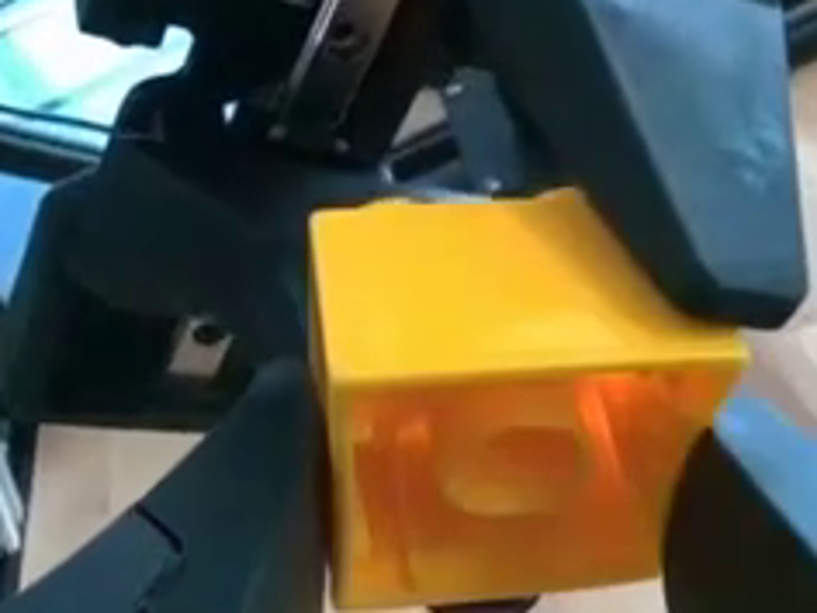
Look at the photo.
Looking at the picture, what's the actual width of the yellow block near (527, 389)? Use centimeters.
About 3.2 cm, judging by the image.
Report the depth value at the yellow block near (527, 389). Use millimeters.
The camera is 87 mm from the yellow block near (527, 389).
